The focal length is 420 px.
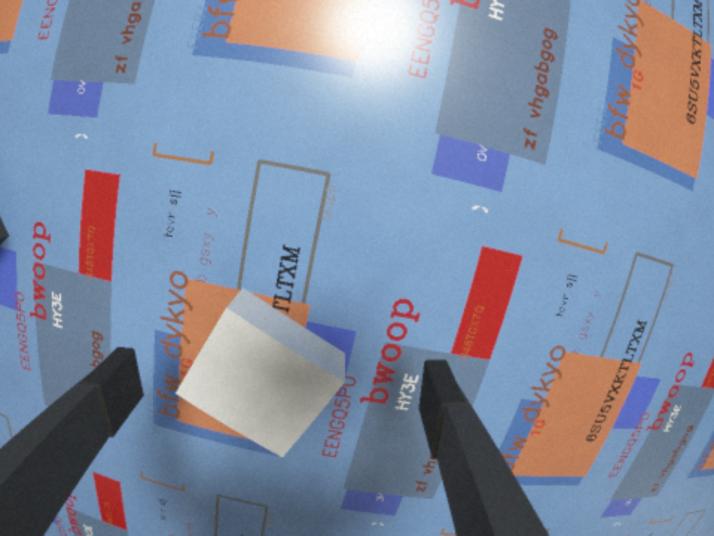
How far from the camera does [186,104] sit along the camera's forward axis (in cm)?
16.1

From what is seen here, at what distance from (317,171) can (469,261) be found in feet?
0.249

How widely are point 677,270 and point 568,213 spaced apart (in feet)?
0.271

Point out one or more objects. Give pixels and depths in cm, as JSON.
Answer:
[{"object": "block", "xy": [264, 374], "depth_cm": 16.2}]

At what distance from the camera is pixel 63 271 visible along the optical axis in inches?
7.00

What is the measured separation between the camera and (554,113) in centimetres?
16.5

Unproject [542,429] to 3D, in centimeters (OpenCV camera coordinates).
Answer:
(10.2, 8.8, 20.5)

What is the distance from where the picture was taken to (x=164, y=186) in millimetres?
170

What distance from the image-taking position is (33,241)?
174 millimetres

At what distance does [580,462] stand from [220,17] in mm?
304

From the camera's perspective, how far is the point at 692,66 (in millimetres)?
158

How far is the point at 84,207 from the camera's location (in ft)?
0.559

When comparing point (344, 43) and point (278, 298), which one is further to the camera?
point (278, 298)

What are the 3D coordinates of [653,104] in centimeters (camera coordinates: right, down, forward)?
(14.9, -8.1, 16.4)

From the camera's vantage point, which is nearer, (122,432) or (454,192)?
(454,192)

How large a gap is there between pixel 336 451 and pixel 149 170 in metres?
0.165

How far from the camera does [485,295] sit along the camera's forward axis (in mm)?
185
